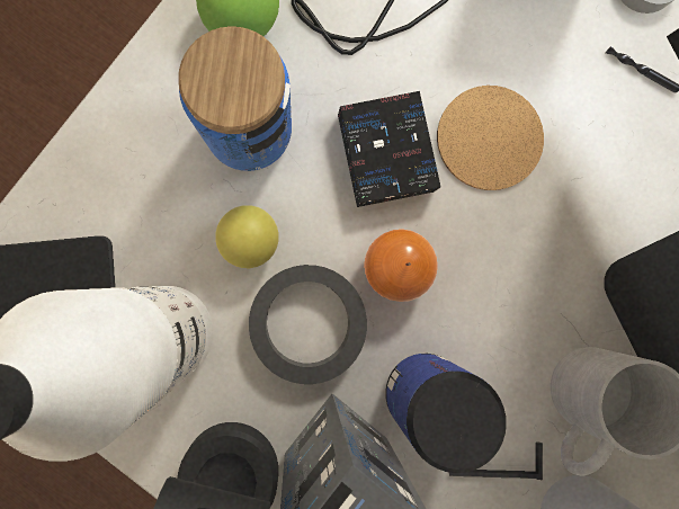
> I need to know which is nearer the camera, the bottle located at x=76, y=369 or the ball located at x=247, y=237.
The bottle.
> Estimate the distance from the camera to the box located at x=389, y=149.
Around 51.0 centimeters.
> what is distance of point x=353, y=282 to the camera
Around 53.2 centimeters.
